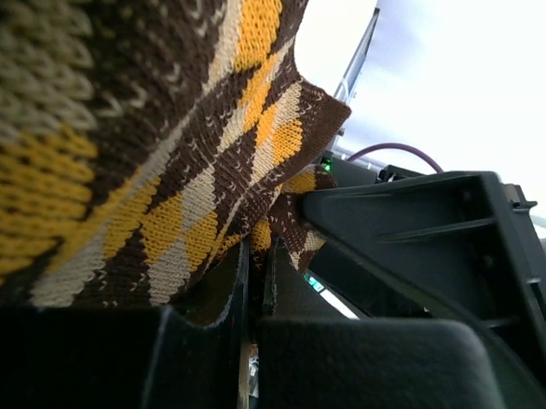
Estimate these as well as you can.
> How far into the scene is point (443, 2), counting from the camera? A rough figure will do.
47cm
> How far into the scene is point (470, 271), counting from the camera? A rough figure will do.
15cm
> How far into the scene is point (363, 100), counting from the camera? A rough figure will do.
64cm
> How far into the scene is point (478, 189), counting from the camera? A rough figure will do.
15cm
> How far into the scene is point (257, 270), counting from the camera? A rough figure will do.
10cm
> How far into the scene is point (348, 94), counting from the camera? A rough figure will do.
51cm
